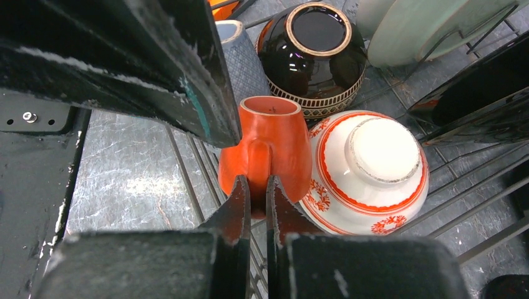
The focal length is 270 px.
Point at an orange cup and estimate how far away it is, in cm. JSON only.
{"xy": [271, 152], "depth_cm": 14.8}
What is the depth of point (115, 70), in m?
0.06
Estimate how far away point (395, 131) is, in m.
0.19
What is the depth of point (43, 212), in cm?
24.5
